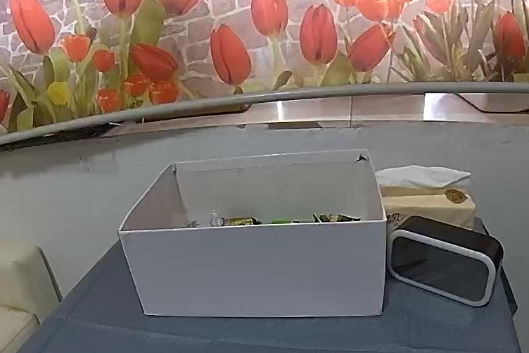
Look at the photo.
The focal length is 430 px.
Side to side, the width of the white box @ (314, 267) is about 28.0 centimeters.
